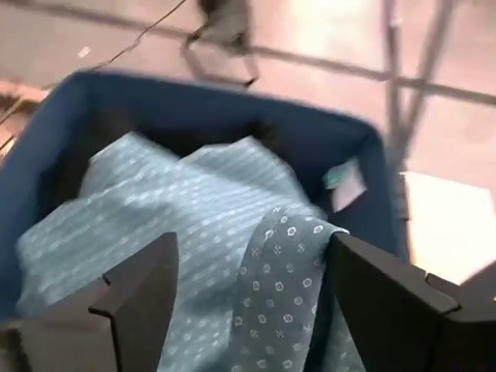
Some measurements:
required lateral move for the teal cloth at <189, 222>: left
gripper approach offset of the teal cloth at <189, 222> (centimetres): 8.4
